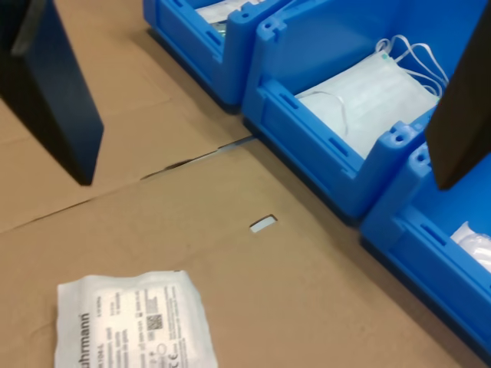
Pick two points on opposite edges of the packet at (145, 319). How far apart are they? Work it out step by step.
Real span ≈ 8.3 cm
Edge pixels: (57, 319), (206, 319)
Span in the image = 206 - 57 = 149 px
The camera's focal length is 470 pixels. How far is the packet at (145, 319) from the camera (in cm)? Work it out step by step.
Depth = focal length × real span / span in the image = 470 × 8.3 / 149 = 26.2 cm
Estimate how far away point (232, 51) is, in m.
0.398
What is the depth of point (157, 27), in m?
0.483
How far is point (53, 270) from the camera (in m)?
0.302
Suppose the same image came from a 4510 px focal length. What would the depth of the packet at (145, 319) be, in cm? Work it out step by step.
Depth = focal length × real span / span in the image = 4510 × 8.3 / 149 = 251.2 cm
